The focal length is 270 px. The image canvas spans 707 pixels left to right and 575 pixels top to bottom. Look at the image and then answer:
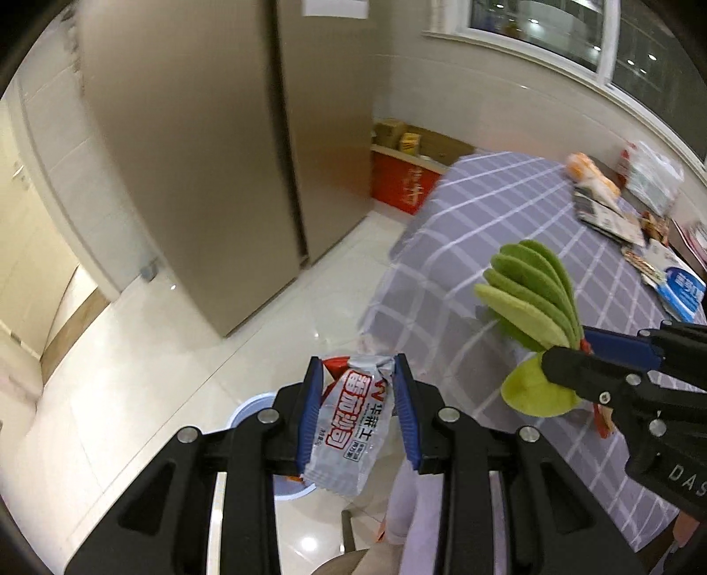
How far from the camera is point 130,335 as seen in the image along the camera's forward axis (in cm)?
90.4

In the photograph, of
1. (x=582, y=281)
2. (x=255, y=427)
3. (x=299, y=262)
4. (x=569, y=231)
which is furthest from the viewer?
(x=299, y=262)

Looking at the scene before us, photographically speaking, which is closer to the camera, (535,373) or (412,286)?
(535,373)

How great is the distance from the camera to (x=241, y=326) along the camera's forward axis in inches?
37.71

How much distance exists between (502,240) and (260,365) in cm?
85.3

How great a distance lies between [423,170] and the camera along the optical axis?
3.625 ft

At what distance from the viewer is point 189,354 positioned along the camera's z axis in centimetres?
87.6

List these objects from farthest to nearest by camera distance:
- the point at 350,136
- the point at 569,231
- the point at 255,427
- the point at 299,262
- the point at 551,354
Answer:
the point at 299,262
the point at 350,136
the point at 569,231
the point at 551,354
the point at 255,427

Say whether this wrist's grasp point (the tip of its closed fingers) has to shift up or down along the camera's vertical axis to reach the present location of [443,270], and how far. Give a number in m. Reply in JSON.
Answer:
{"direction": "up", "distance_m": 0.053}

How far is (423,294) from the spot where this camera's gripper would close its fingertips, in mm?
92

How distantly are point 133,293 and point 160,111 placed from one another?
3.560 ft

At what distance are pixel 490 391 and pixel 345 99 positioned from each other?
0.942m

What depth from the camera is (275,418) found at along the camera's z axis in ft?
0.241

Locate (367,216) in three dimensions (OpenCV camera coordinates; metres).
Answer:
(0.058, -0.397, 1.336)

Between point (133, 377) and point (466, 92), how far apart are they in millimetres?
1891

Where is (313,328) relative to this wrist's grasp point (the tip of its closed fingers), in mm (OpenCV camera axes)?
(-151, 84, 828)

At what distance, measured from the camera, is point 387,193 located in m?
1.328

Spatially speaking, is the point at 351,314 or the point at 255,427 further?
the point at 351,314

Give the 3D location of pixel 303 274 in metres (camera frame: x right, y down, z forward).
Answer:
(-0.219, -0.085, 1.110)

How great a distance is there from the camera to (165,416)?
0.722 m

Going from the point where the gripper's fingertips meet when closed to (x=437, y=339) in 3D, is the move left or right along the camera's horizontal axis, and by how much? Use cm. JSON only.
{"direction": "right", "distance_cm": 5.6}

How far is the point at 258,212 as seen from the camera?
0.745 meters

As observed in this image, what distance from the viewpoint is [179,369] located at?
32.93 inches

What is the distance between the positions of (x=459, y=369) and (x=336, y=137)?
35.55 inches

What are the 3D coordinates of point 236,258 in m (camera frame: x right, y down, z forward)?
(-0.364, -0.112, 0.764)

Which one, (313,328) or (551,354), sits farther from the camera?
(313,328)

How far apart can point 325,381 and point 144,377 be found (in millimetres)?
1116
